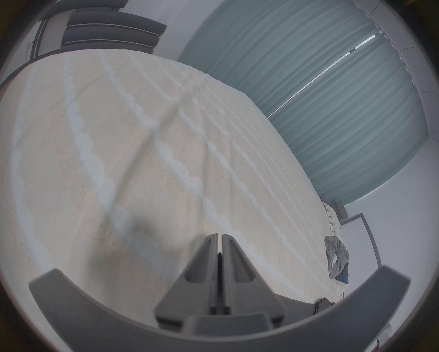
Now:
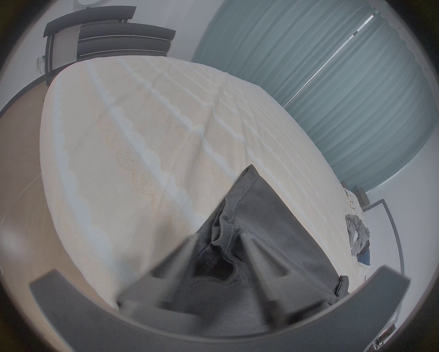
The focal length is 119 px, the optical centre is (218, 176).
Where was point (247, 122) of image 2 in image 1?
[216, 149]
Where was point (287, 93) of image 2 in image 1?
[273, 103]
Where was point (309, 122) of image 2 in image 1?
[293, 134]
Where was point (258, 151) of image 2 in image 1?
[226, 201]
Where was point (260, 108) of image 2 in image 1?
[241, 121]
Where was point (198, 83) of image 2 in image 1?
[155, 87]
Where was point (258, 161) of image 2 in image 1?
[222, 224]
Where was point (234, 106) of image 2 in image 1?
[201, 121]
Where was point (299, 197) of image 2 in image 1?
[279, 254]
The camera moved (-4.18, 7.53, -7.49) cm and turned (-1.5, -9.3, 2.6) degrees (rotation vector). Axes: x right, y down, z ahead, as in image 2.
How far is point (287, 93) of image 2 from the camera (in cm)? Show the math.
In image 1: (273, 103)
Lens distortion: too large to triangulate
Depth ≈ 111.5 cm
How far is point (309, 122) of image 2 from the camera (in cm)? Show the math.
In image 1: (293, 134)
Lens distortion: too large to triangulate
Depth ≈ 114.1 cm
